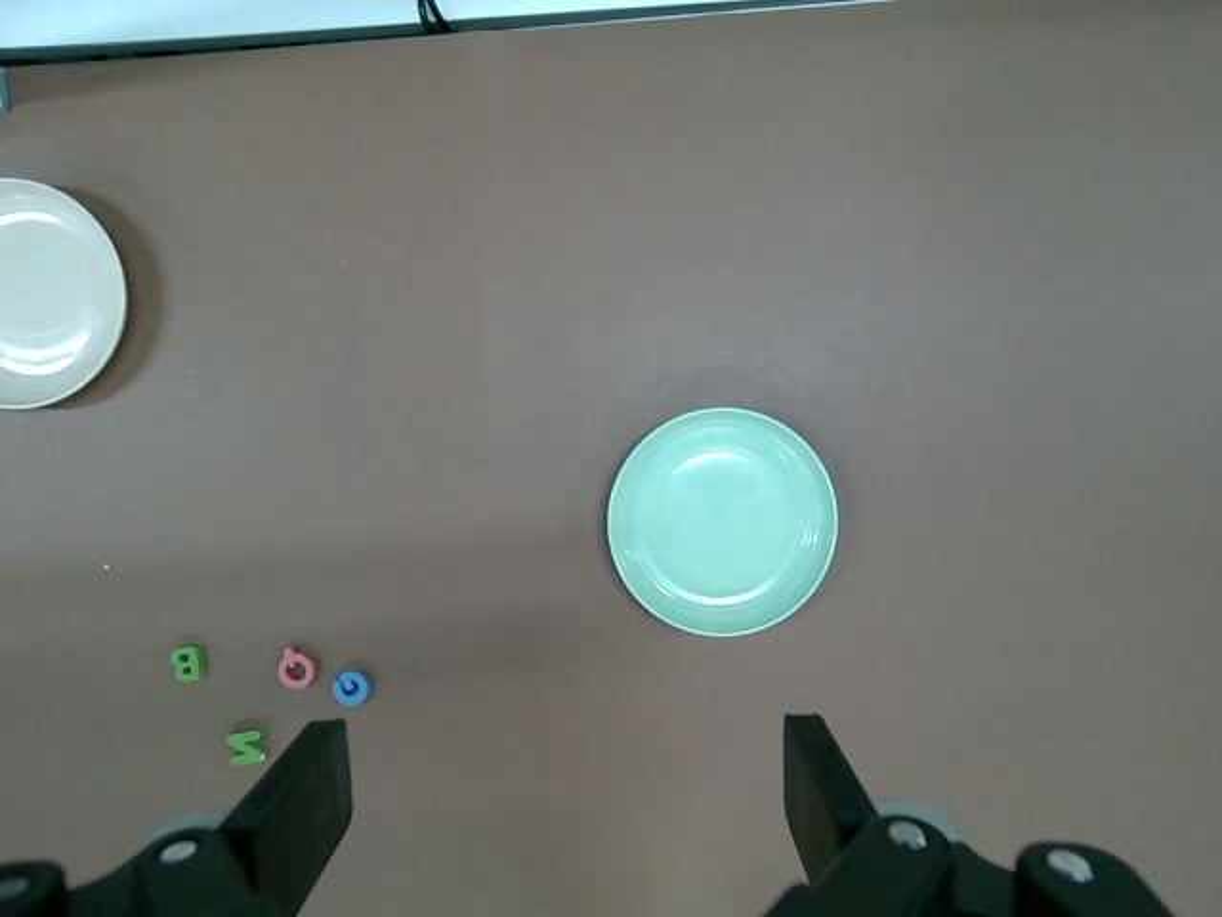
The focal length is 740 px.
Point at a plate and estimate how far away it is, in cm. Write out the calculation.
Position in the image: (722, 520)
Edges: (608, 521), (837, 521)
Apparent span = 837 - 608 = 229 px
True span ≈ 19.7 cm
Depth = focal length * true span / apparent span = 740 * 19.7 / 229 = 63.7 cm
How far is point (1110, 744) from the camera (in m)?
0.662
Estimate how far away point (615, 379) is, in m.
0.656
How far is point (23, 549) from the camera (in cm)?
66.9
